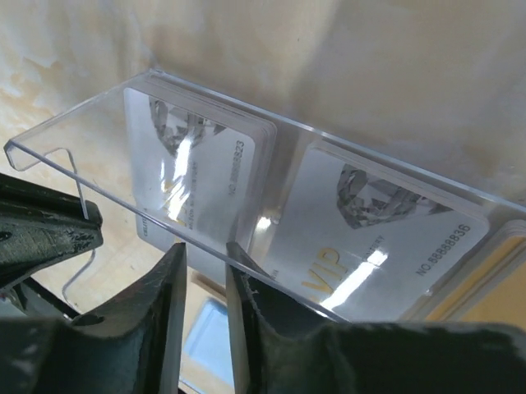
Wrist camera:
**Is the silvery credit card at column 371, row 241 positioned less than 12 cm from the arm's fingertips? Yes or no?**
yes

